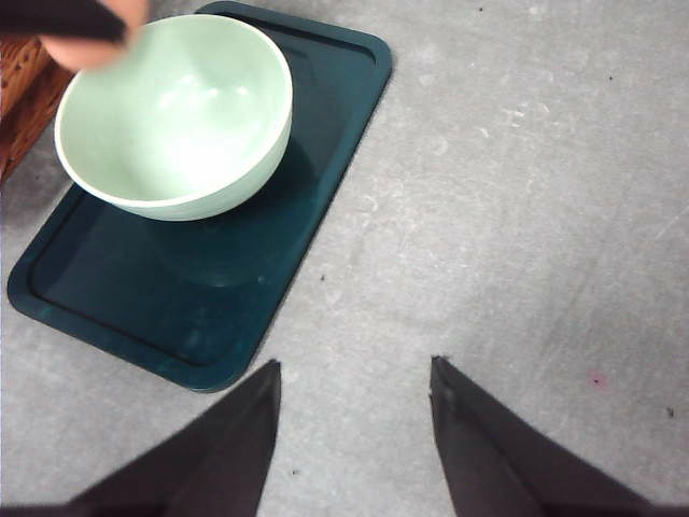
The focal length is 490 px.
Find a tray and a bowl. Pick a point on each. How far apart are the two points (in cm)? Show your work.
Tray: at (180, 298), depth ≈ 29.0 cm
Bowl: at (173, 134), depth ≈ 31.9 cm
Offset across the image ≈ 10.6 cm
Depth offset = 31.9 − 29.0 = 2.9 cm
Distance = √(offset across the image² + depth offset²) = √(10.6² + 2.9²) = 11.0 cm
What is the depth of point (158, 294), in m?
0.29
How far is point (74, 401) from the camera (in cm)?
27.5
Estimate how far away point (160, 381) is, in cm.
27.5
